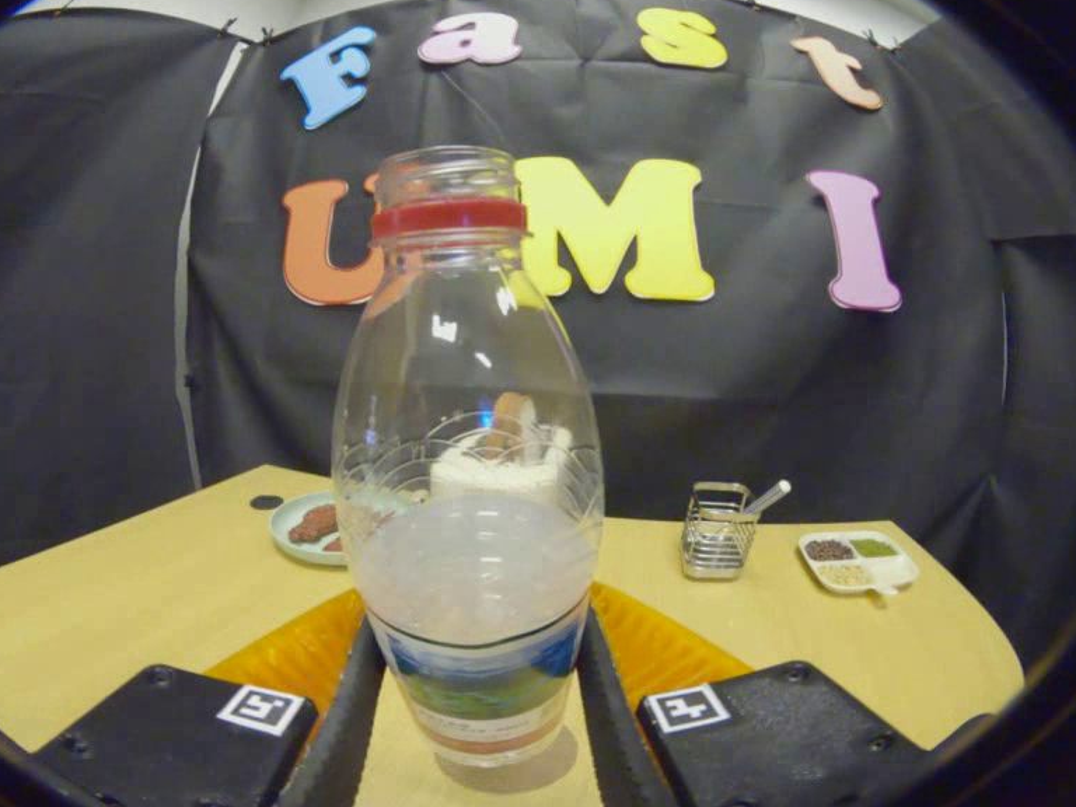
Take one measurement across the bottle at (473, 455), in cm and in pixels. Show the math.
Actual size ≈ 5.6 cm
Endpoints: (333, 471), (598, 441)
Size in the image = √((598 − 333)² + (471 − 441)²) = 267 px
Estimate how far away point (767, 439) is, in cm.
61.7
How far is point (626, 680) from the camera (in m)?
0.083
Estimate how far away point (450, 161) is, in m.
0.084
